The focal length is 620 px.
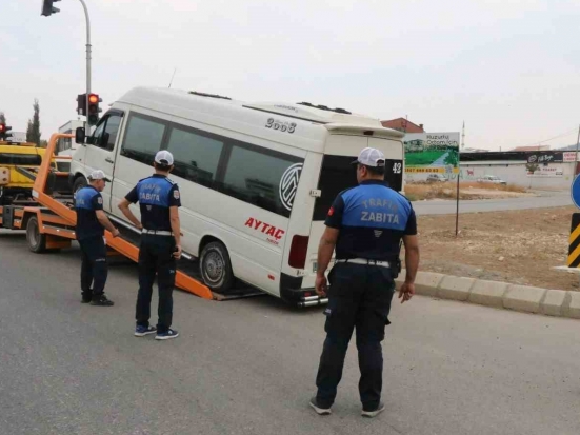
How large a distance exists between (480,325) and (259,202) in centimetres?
322

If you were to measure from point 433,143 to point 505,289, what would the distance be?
7.08 meters

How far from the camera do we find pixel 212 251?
886cm

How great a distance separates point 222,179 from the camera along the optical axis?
8.71 metres

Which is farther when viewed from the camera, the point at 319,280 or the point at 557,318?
the point at 557,318

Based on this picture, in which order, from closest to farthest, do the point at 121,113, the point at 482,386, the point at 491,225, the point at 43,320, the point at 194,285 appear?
the point at 482,386
the point at 43,320
the point at 194,285
the point at 121,113
the point at 491,225

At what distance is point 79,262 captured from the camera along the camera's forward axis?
1141 cm

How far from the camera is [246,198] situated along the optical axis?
8372 millimetres

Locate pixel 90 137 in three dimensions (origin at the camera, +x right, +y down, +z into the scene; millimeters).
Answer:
(-3526, -1410, 11092)

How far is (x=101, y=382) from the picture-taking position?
4.98 metres

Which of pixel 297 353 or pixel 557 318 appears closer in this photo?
pixel 297 353

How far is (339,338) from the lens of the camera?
4471mm

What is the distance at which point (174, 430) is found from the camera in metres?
4.09

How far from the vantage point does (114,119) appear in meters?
10.6

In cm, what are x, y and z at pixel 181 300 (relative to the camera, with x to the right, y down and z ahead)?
(-147, 113, 841)

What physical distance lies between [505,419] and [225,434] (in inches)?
80.7

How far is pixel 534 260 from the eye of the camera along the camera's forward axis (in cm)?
1159

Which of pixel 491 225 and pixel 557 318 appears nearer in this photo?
pixel 557 318

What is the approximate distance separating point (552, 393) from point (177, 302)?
4899 millimetres

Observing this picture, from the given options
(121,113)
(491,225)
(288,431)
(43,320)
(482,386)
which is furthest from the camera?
(491,225)

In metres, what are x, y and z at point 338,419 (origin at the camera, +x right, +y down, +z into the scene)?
(0.35, 1.45, 4.38)

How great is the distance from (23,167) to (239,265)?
8748mm

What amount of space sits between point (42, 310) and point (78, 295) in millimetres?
1004
